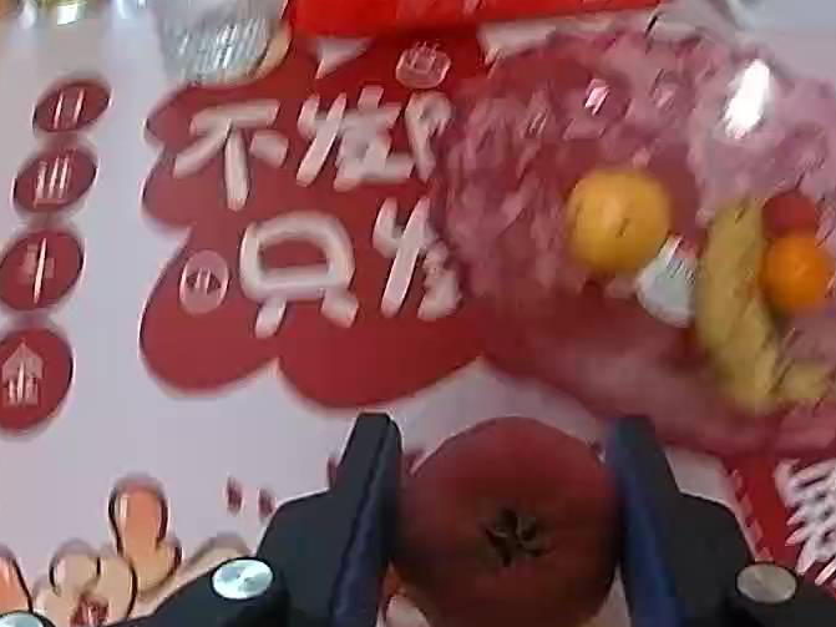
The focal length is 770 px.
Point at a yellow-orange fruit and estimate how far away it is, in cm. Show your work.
Position in the image: (618, 218)
Edges: (616, 170), (621, 277)
Apparent span = √((621 - 616)² + (277 - 170)²) = 107 px
True span ≈ 5.2 cm
Depth = focal length × true span / apparent span = 770 × 5.2 / 107 = 37.4 cm
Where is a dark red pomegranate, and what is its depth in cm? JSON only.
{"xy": [506, 549], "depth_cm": 9.9}
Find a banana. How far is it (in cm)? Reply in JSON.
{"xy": [740, 312], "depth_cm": 34.1}
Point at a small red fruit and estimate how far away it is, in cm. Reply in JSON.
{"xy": [793, 215], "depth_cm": 38.9}
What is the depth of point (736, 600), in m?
0.075
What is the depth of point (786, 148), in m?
0.432
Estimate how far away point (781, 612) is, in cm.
7.2
